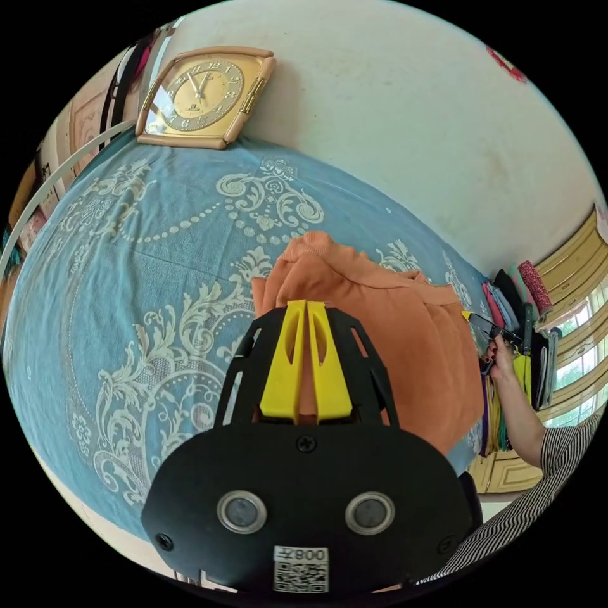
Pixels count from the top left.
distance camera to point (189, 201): 24.8 cm
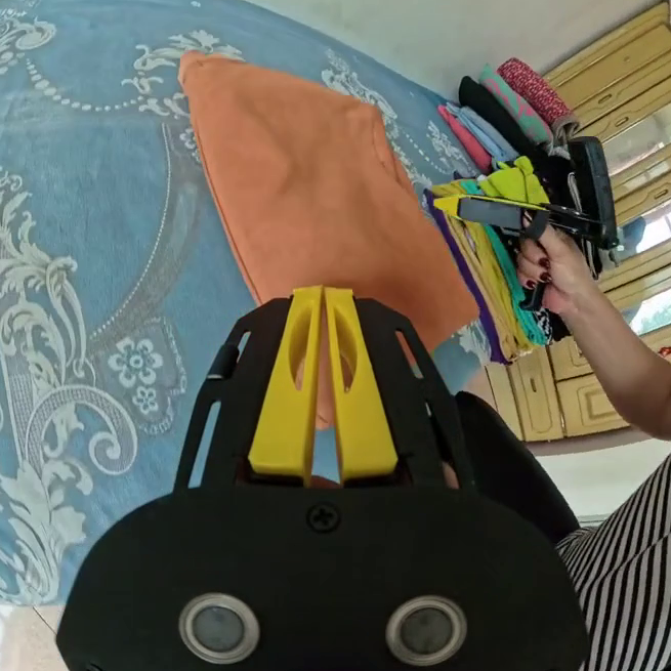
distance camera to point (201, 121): 21.1 cm
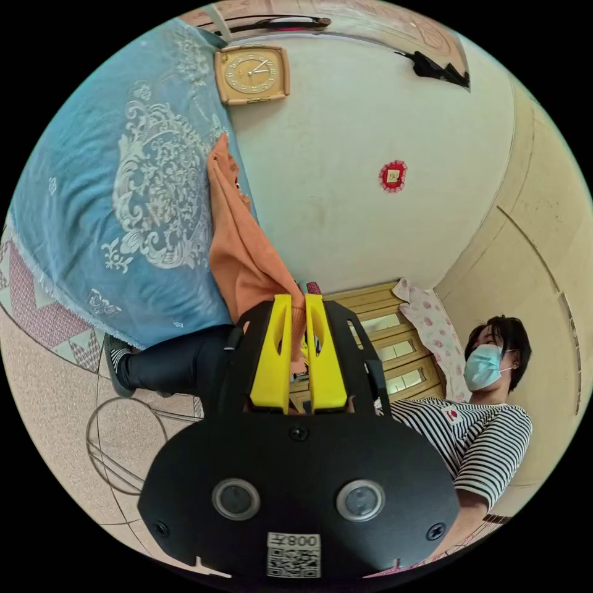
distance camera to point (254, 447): 4.2 cm
